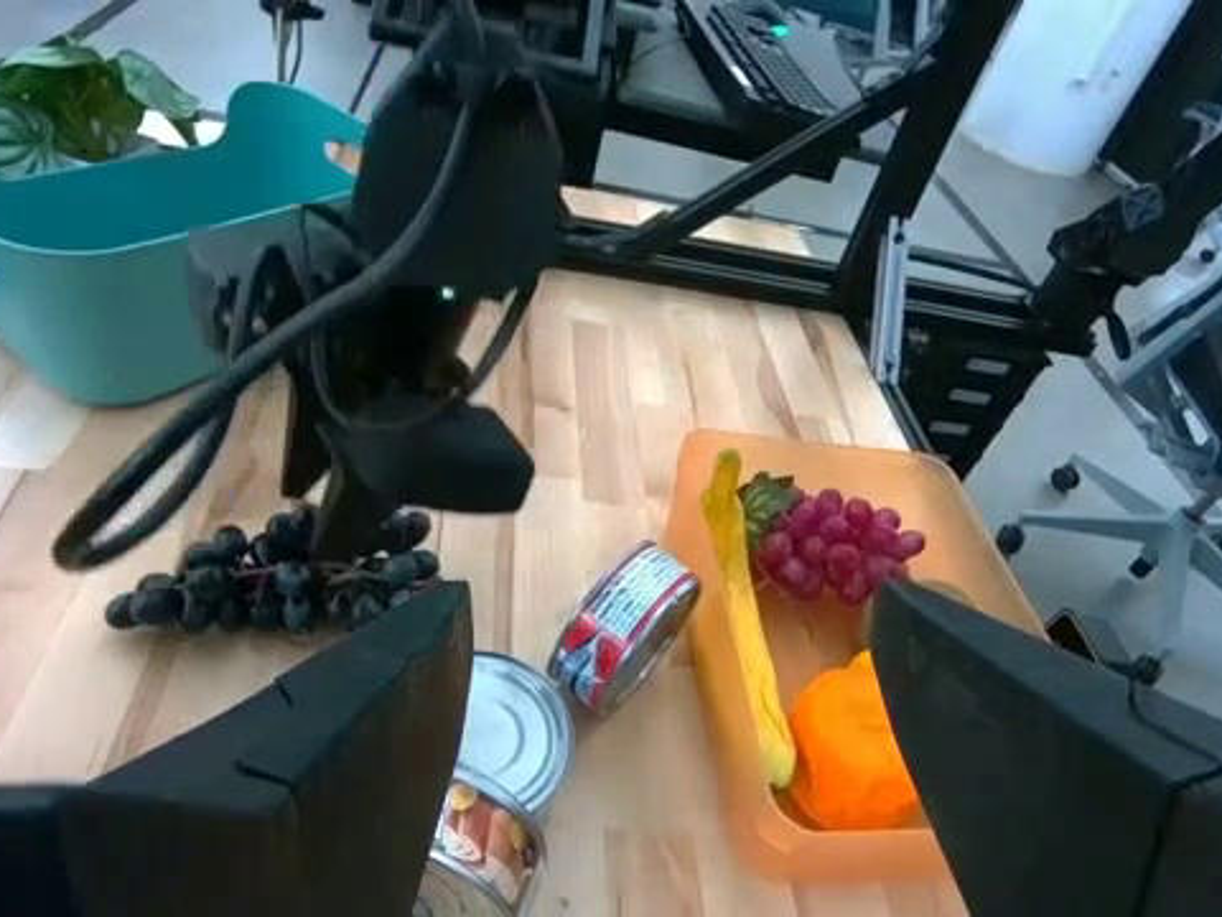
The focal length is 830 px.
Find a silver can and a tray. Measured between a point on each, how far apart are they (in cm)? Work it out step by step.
Silver can: pixel (622, 632), depth ≈ 37.7 cm
Tray: pixel (905, 480), depth ≈ 53.8 cm
Difference across the image ≈ 20.0 cm
Depth difference = 53.8 − 37.7 = 16.1 cm
Distance = √(difference across the image² + depth difference²) = √(20.0² + 16.1²) = 25.7 cm
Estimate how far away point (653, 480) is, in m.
0.57
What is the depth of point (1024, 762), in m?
0.07
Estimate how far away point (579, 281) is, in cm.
75.3
